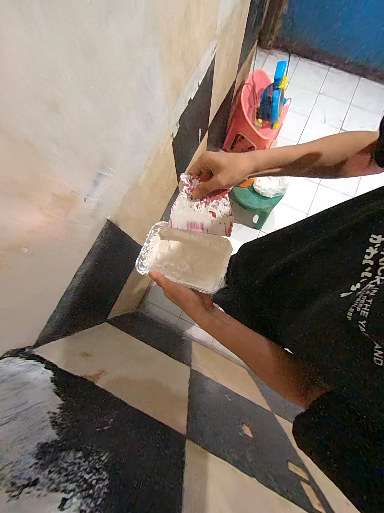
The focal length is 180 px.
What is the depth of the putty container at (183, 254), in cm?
37.0
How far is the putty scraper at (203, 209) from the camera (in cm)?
35.9
